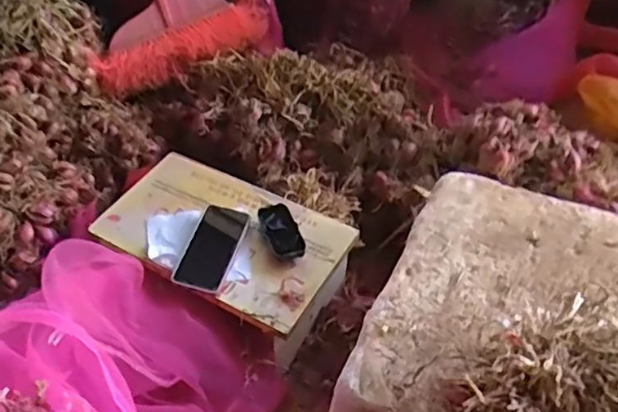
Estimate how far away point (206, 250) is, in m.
0.89
